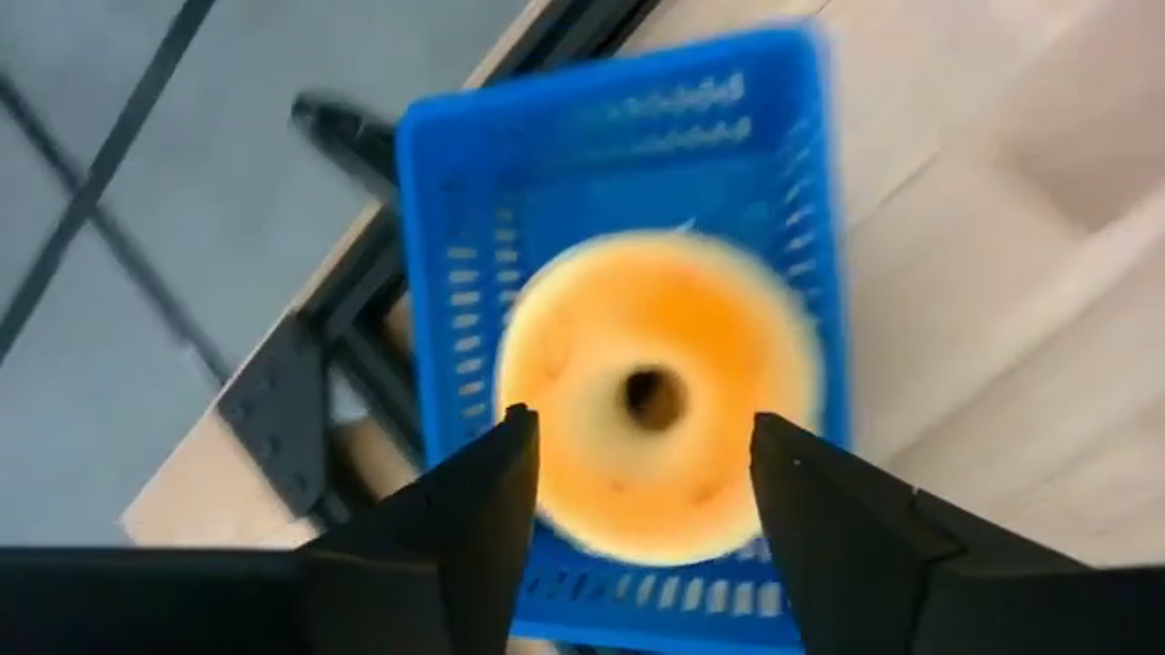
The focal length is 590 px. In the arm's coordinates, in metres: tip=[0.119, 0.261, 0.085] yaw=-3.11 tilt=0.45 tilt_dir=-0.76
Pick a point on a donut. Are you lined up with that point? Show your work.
Donut: at (658, 346)
Going straight down, the gripper lands at: (676, 408)
Gap right in the image ≈ -0.005 m
Gap up in the image ≈ 0.014 m
Image right, in the arm's axes = (cos(yaw), sin(yaw)) = (cos(-3.11), sin(-3.11)) = (-1.000, -0.032)
Image up, in the arm's axes = (-sin(yaw), cos(yaw)) = (0.032, -1.000)
Move = gap right × image right + gap up × image up = -0.005 × (-1.000, -0.032) + 0.014 × (0.032, -1.000) = (0.005, -0.014) m
Target = tip + move = (0.119, 0.261) + (0.005, -0.014) = (0.124, 0.247) m
Distance to move = √(0.005² + (-0.014)²) = 0.015 m
Lined up (within 0.02 m)? 0.015 < 0.02, so yes
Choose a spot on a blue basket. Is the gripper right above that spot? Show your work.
Blue basket: at (665, 139)
Going straight down, the gripper lands at: (676, 408)
Gap right in the image ≈ -0.011 m
Gap up in the image ≈ 0.075 m
Image right, in the arm's axes = (cos(yaw), sin(yaw)) = (cos(-3.11), sin(-3.11)) = (-1.000, -0.032)
Image up, in the arm's axes = (-sin(yaw), cos(yaw)) = (0.032, -1.000)
Move = gap right × image right + gap up × image up = -0.011 × (-1.000, -0.032) + 0.075 × (0.032, -1.000) = (0.013, -0.075) m
Target = tip + move = (0.119, 0.261) + (0.013, -0.075) = (0.132, 0.186) m
Distance to move = √(0.013² + (-0.075)²) = 0.076 m
Lined up (within 0.02 m)? 0.076 ≥ 0.02, so no
